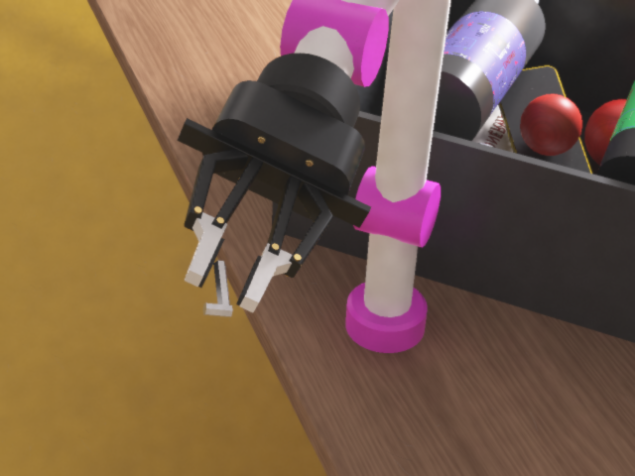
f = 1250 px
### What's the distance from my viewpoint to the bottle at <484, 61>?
Maybe 1.24 metres.

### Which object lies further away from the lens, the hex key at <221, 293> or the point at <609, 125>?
The point at <609, 125>, it's more distant.

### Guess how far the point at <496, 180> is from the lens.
That's 1.18 metres.

